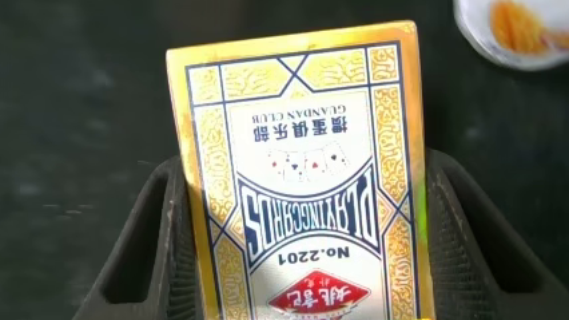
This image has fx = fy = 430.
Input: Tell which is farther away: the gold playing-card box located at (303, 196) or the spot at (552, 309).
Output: I think the gold playing-card box located at (303, 196).
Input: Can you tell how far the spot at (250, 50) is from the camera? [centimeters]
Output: Roughly 10.8 centimeters from the viewpoint.
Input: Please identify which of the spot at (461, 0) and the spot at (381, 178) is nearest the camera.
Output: Going with the spot at (381, 178).
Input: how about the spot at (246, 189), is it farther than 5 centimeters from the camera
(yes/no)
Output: yes
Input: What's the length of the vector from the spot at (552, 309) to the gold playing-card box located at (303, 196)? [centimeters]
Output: That's roughly 5.8 centimeters.
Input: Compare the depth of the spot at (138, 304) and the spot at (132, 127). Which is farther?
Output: It's the spot at (132, 127).
